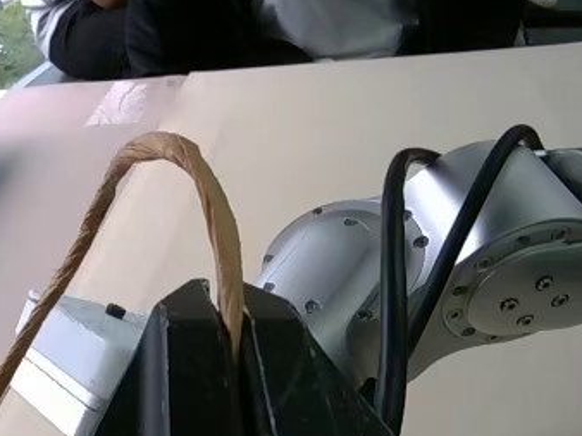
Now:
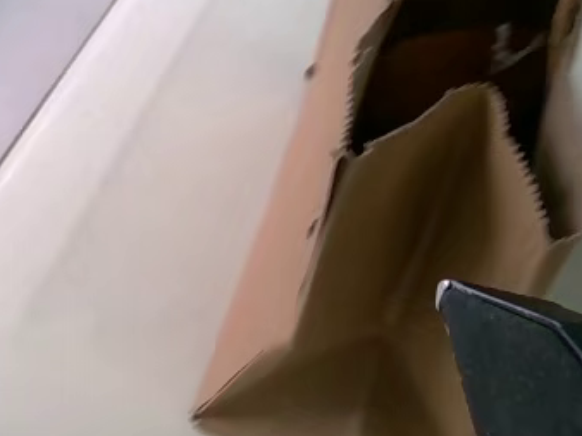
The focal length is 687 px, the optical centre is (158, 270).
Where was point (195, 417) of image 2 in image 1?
out of view
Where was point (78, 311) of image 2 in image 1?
out of view
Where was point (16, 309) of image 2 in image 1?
out of view
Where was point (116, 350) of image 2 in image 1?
out of view
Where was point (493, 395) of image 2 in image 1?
on the gripper
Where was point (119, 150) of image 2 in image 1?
out of view
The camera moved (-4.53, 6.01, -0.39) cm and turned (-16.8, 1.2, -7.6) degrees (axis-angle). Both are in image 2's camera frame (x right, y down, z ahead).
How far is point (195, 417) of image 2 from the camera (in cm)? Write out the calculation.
In image 1: out of view, so can't triangulate
Estimated depth ≈ 24.4 cm
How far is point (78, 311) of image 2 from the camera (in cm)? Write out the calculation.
In image 1: out of view, so can't triangulate
Estimated depth ≈ 28.0 cm
